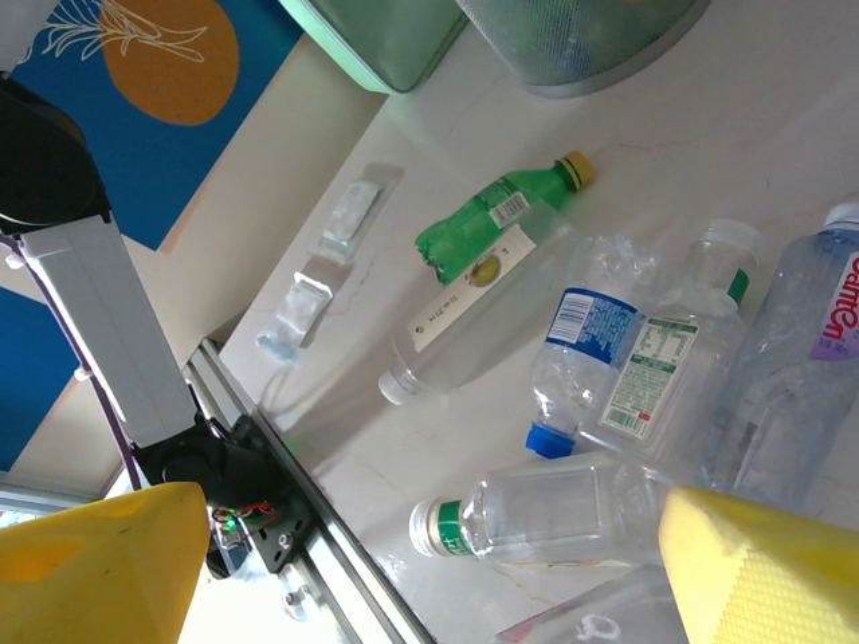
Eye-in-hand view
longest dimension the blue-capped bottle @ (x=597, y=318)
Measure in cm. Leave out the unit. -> 15.2
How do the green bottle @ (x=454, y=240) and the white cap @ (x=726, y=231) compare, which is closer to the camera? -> white cap
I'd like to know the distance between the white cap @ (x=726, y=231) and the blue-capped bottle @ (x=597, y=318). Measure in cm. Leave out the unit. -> 9.3
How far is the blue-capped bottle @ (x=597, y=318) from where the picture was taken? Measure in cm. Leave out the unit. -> 33.7
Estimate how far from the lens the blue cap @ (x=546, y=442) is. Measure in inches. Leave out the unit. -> 13.5
